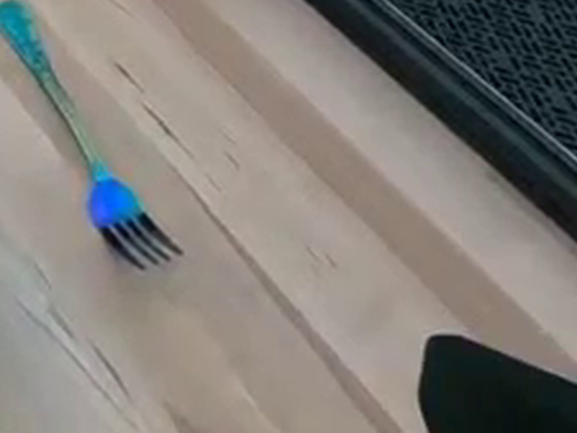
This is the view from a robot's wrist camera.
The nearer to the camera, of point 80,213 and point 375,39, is point 80,213.
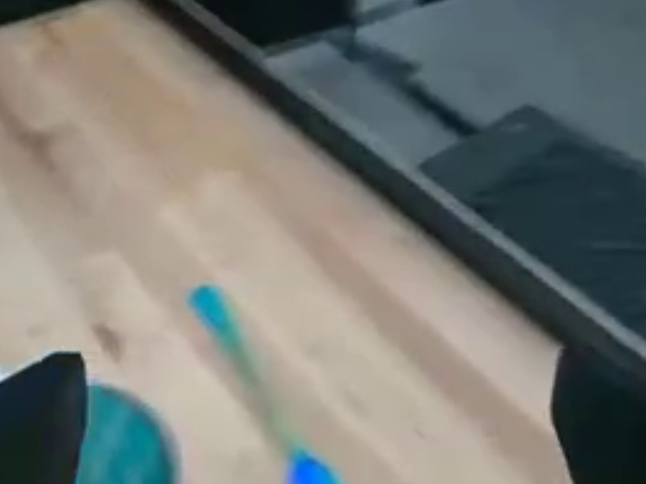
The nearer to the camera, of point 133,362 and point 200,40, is point 133,362.
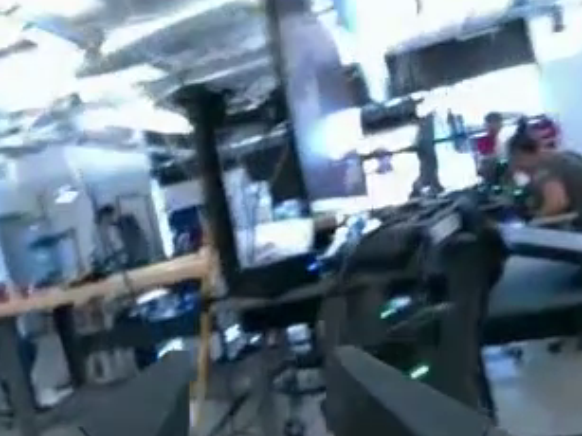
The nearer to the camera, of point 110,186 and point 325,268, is point 325,268.
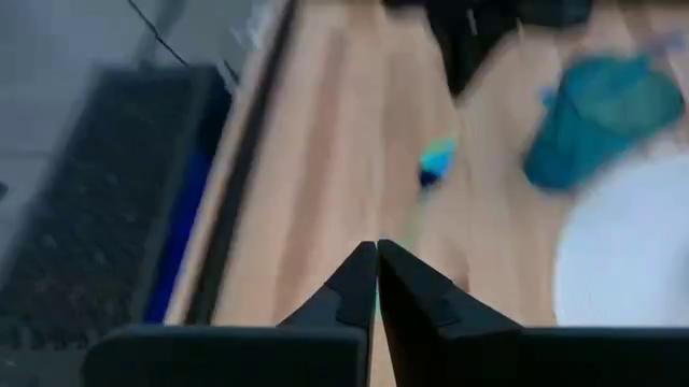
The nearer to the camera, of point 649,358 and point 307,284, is point 649,358.
